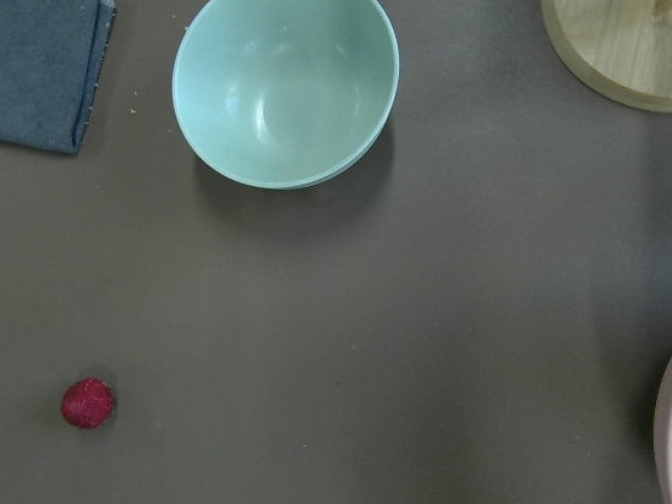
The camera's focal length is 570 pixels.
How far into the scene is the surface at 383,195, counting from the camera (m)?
0.36

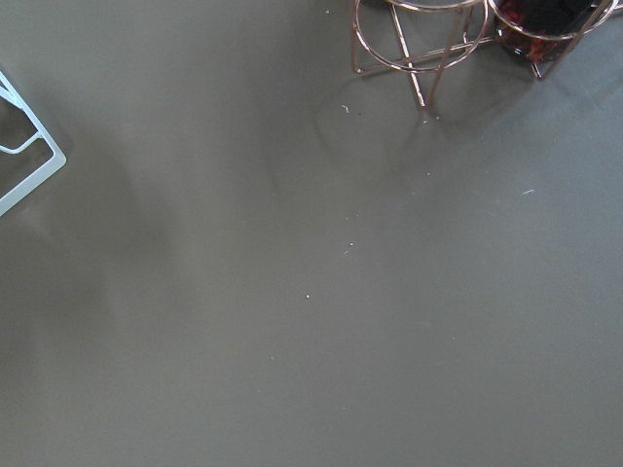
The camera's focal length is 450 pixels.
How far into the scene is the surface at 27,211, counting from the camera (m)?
0.36

